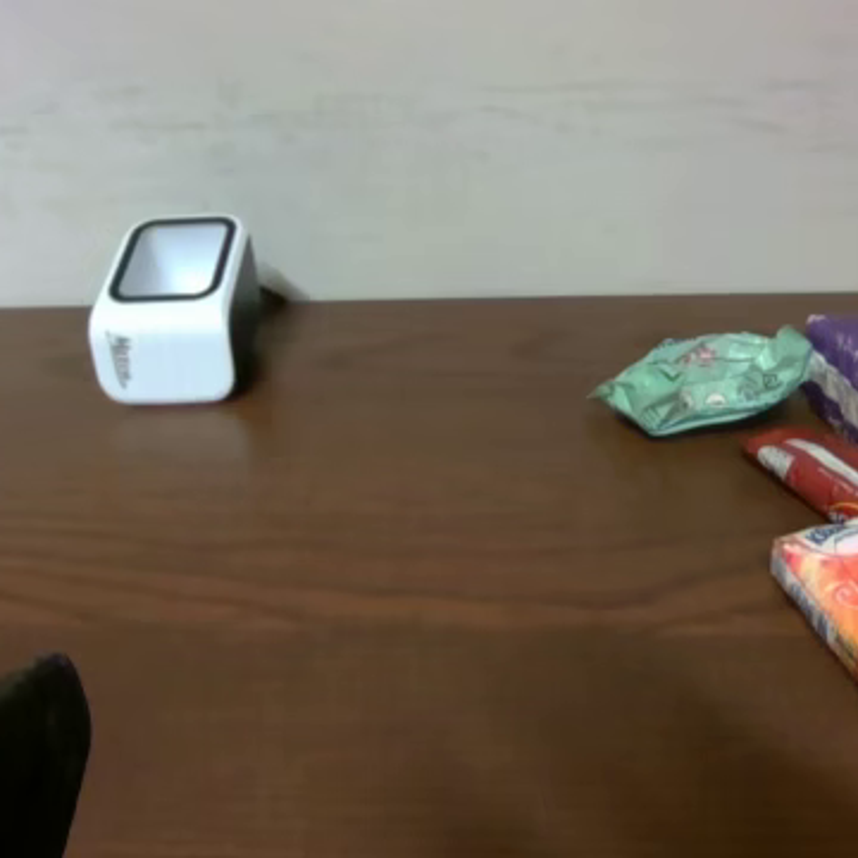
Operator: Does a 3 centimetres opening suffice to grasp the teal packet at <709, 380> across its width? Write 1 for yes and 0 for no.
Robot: 0
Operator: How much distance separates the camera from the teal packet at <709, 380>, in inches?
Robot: 16.6 inches.
